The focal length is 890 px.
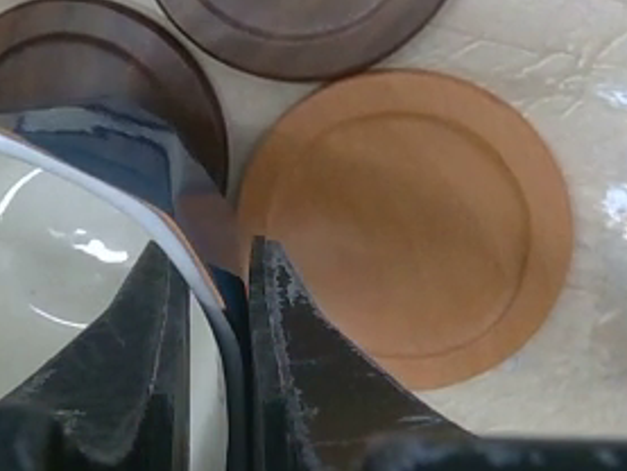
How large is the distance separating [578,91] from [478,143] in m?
0.028

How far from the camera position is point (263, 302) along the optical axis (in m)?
0.113

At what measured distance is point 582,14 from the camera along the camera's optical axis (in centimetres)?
22.7

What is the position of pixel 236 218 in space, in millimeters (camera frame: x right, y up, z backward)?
(-22, 5, -250)

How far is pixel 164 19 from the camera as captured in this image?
0.240m

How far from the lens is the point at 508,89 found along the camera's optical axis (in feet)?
0.772

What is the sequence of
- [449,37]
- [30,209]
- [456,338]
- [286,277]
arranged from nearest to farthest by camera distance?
[286,277]
[30,209]
[449,37]
[456,338]

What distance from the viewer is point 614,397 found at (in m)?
0.257

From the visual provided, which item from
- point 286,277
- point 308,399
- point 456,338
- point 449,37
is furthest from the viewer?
point 456,338

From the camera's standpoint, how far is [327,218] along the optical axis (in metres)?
0.248

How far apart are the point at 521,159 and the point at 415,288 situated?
0.046 m

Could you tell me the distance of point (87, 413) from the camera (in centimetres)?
7.8

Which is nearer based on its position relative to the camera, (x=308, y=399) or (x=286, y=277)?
(x=308, y=399)

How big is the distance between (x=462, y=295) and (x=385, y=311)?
0.022m

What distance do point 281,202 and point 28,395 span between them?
0.168 metres

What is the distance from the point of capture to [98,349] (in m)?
0.096

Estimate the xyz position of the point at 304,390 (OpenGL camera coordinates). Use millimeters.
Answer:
(-1, -15, -86)

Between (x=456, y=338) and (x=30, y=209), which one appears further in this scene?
(x=456, y=338)

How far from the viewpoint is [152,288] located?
0.386 ft

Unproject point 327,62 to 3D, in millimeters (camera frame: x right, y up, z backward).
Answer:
(3, 46, -233)

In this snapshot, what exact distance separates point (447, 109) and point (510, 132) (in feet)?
0.056

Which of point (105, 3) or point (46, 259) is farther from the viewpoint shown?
point (105, 3)
